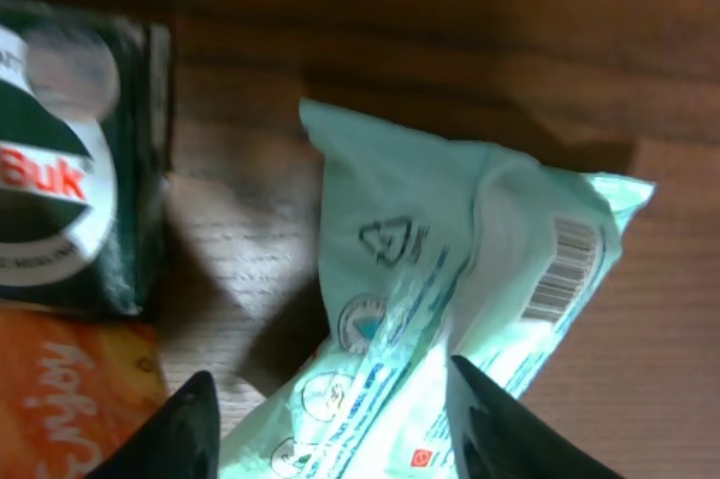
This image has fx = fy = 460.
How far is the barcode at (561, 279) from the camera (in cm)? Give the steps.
Actual span ≈ 2.2 cm
Opposite edges: (548, 320), (581, 223)
Span in the image = √((581 - 548)² + (320 - 223)²) = 102 px
Distance from the camera = focal length × actual span / span in the image = 460 × 2.2 / 102 = 9.9 cm
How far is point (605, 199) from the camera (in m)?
0.106
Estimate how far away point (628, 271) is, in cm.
12.7
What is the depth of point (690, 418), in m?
0.149
